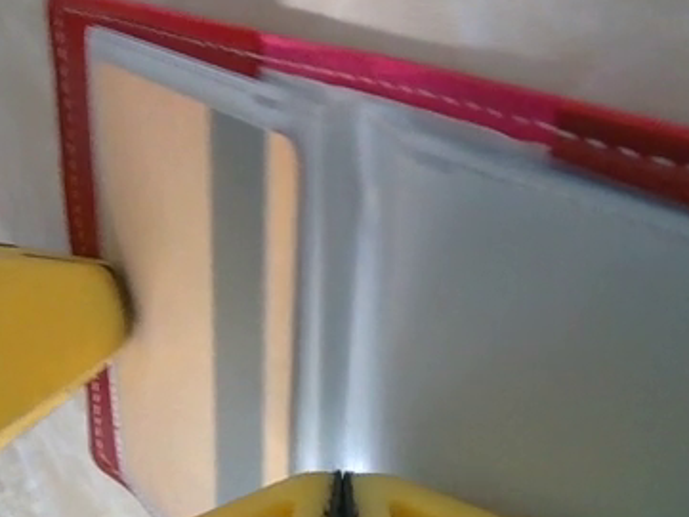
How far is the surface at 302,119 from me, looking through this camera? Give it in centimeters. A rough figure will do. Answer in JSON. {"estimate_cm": 10}
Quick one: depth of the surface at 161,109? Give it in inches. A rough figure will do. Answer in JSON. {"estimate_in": 5}
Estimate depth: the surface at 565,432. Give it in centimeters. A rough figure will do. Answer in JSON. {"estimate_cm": 8}
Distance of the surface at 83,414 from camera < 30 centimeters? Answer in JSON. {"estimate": true}
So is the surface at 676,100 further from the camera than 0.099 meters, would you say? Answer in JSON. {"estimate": false}
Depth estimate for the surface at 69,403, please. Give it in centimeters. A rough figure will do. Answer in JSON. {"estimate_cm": 20}
